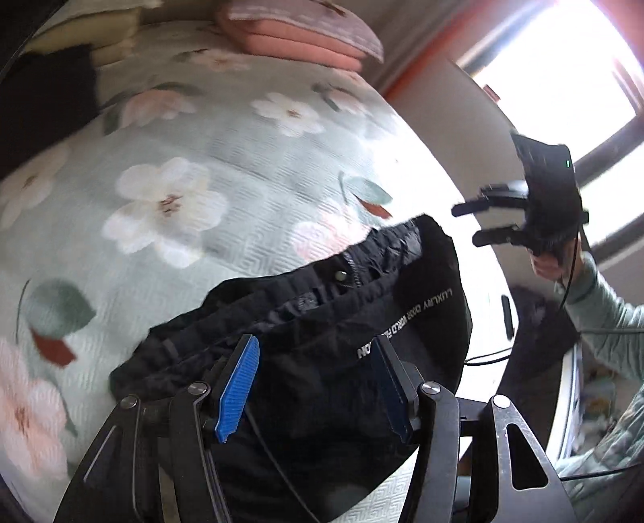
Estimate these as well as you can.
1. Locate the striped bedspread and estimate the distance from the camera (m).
I can't answer that: there isn't a striped bedspread in the photo.
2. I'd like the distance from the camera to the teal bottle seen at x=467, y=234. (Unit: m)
I don't see the teal bottle anywhere in the frame.
3. I'd like the distance from the camera to the flowered bedspread seen at x=169, y=200. (Unit: m)
Looks like 0.316m.
